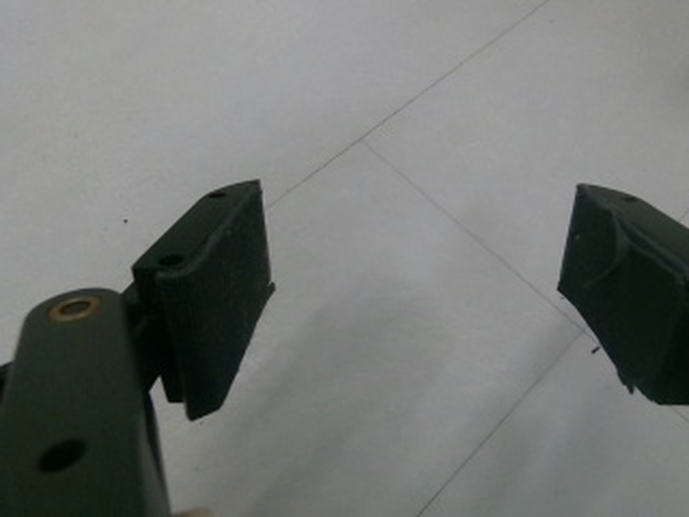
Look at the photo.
Question: Judging by depth only, is pixel (509, 117) nearer to the viewer than pixel (573, 492)? Answer yes or no.
Answer: no

Question: For the log: distance between pixel (175, 255) and pixel (687, 132)? Tell me briefly.
Answer: Straight-line distance, pixel (175, 255) to pixel (687, 132): 16.5 centimetres.

Question: what depth is pixel (80, 61) at
Tell me briefly.
Answer: The camera is separated from pixel (80, 61) by 18.5 centimetres.

Question: What is the distance between pixel (315, 442) and pixel (80, 61), measured point to point? Tell me briefly.
Answer: From pixel (315, 442) to pixel (80, 61) it is 16.6 centimetres.

Question: Which one is more in the foreground, pixel (175, 255) or pixel (315, 442)? Tell me briefly.
Answer: From the camera's viewpoint, the closer of pixel (175, 255) and pixel (315, 442) is pixel (175, 255).

Question: I'd like to know the distance between pixel (509, 117) and pixel (502, 339). Tell me briefly.
Answer: The real-world distance between pixel (509, 117) and pixel (502, 339) is approximately 8.0 centimetres.

Question: Camera-to-pixel (687, 132) range? Tell me briefly.
Answer: The range from the camera to pixel (687, 132) is 14.8 centimetres.

